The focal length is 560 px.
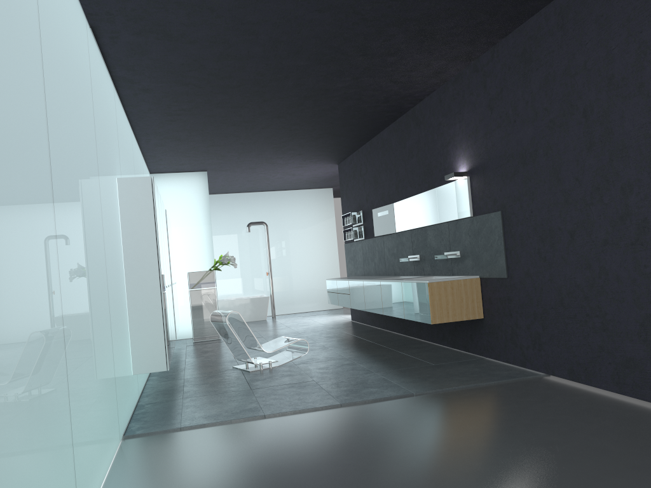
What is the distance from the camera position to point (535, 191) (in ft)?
19.9

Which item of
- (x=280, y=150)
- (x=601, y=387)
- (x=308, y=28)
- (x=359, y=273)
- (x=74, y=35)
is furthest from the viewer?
(x=359, y=273)

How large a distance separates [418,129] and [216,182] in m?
7.15

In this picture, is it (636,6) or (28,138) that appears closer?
(28,138)

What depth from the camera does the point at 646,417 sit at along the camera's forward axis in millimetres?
4449

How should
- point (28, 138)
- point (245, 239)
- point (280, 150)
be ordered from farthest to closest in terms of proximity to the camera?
point (245, 239), point (280, 150), point (28, 138)

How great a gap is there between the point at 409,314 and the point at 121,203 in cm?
406

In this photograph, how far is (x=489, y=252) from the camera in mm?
7039

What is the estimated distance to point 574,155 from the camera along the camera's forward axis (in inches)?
213

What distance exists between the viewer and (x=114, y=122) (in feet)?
21.4

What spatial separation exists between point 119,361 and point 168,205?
7.86m

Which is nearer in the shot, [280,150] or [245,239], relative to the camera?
[280,150]

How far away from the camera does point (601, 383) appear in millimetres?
5303

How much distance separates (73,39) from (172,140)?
5.56m

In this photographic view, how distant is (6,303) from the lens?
2.26m

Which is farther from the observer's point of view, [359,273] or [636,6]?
[359,273]

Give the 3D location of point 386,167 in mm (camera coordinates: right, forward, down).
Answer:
(1124, 10436, -1646)

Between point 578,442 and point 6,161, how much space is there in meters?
3.95

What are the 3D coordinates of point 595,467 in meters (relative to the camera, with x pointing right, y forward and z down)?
(1.70, 3.55, 1.33)

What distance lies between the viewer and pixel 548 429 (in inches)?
172

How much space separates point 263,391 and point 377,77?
4.23 meters

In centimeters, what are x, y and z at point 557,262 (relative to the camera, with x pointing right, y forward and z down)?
(238, 580, 6)

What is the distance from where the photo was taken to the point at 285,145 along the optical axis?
1097 cm
